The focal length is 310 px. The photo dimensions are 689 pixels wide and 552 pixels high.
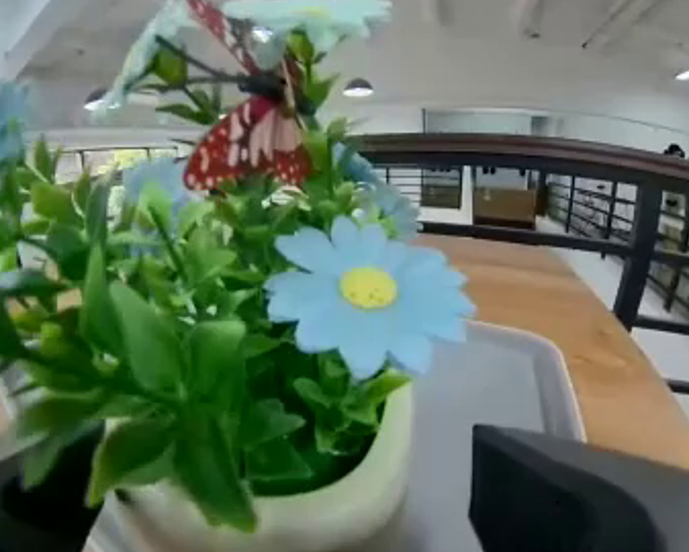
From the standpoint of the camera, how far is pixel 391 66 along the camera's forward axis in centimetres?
622.2

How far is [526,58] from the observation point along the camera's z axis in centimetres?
540.9

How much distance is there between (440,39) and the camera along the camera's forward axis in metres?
5.57

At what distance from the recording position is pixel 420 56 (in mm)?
5970

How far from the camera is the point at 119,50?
3.84 metres

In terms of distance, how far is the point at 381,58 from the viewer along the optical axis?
6056 mm

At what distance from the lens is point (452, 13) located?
191.67 inches

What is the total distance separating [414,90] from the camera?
6.71m
